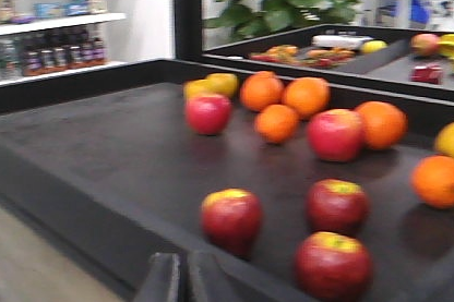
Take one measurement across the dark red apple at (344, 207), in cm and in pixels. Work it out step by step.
Actual span: about 7.4 cm
Opposite edges: (305, 202), (368, 211)
Span in pixels = sqrt((368 - 305)^2 + (211 - 202)^2) = 64 px
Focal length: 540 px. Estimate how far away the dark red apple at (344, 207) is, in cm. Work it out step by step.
Depth = focal length * actual span / span in pixels = 540 * 7.4 / 64 = 62.4 cm
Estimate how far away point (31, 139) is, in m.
1.15
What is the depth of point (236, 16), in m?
3.09
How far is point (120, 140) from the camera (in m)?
1.12
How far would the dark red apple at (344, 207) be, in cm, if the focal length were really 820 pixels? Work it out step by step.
Depth = focal length * actual span / span in pixels = 820 * 7.4 / 64 = 94.8 cm
